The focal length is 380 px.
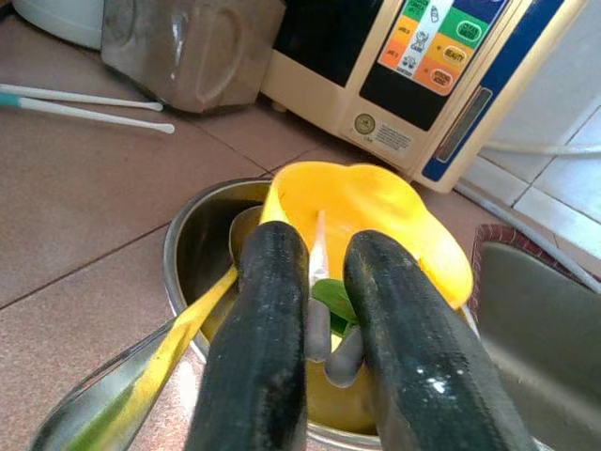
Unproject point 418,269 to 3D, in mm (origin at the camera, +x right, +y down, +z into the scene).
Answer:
(24, 10, 78)

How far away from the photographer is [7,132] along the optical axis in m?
0.218

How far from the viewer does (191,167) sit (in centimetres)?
26.3

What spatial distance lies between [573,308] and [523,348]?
7.6 centimetres

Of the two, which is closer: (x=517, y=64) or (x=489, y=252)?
(x=517, y=64)

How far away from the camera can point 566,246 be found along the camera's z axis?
45.0 centimetres

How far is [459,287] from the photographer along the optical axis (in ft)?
0.581

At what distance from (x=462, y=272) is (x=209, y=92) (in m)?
0.234

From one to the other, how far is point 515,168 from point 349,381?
0.466 meters

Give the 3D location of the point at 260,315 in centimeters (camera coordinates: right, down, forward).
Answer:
(-0.7, 1.6, 6.4)

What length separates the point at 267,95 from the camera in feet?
1.235

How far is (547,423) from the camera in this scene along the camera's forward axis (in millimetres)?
426

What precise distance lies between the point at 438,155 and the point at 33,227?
303 millimetres

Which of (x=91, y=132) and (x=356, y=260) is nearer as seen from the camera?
(x=356, y=260)

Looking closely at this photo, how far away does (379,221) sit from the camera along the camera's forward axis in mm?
223

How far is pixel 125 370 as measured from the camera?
0.102 metres

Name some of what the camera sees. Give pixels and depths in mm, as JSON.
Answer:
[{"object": "thin white stick-like utensil", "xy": [317, 246], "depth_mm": 202}, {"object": "steel bowl", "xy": [192, 246], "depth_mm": 174}, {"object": "yellow-handled spoon", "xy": [179, 336], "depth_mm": 119}]

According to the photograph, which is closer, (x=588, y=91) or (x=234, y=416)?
(x=234, y=416)
